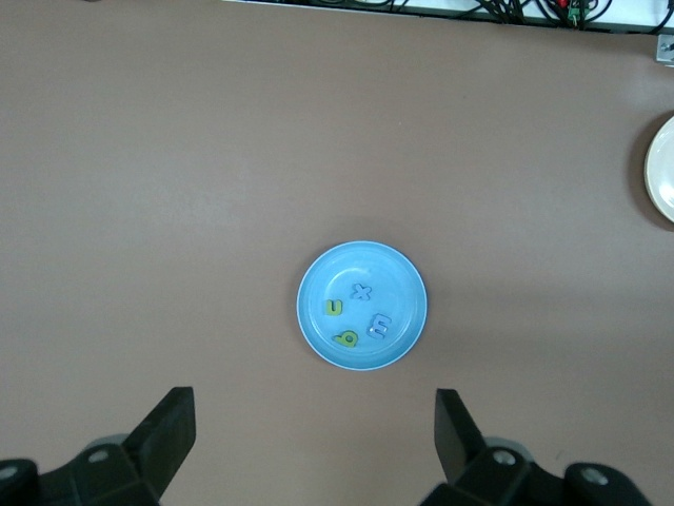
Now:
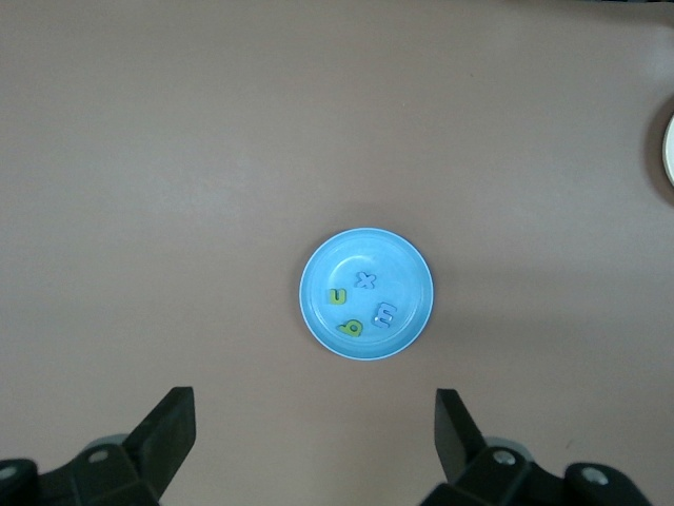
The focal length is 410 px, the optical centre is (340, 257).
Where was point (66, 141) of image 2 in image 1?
[71, 152]
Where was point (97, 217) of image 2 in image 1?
[99, 226]
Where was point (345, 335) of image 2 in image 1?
[341, 346]
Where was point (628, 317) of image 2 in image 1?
[614, 331]
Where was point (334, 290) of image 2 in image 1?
[330, 301]
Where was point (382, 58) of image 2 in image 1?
[380, 79]
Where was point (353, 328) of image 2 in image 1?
[348, 339]
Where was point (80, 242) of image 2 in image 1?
[81, 251]
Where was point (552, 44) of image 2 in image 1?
[540, 70]
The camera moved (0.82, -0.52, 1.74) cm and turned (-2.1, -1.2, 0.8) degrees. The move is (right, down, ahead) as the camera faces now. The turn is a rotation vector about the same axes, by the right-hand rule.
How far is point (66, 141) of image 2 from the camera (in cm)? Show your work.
Match in image 1: (71, 152)
Lens distortion: small
Corrected for the turn = (71, 152) rotated by (2.1, 1.2, -0.8) degrees = (79, 141)
Disparity in x = 79 − 66 = 13 px
Pixels from centre = 79 − 340 = -261 px
Depth = (focal length × move right − pixels from centre × move ahead) / disparity = (410 × 0.82 − (-261) × 1.74) / 13 = (336.2 − (-454.14)) / 13 = 790.34 / 13 = 60.8 cm
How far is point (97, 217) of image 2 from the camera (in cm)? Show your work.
Match in image 1: (99, 226)
Lens distortion: small
Corrected for the turn = (99, 226) rotated by (2.1, 1.2, -0.8) degrees = (109, 215)
Disparity in x = 109 − 97 = 12 px
Pixels from centre = 109 − 340 = -231 px
Depth = (focal length × move right − pixels from centre × move ahead) / disparity = (410 × 0.82 − (-231) × 1.74) / 12 = (336.2 − (-401.94)) / 12 = 738.14 / 12 = 61.5 cm
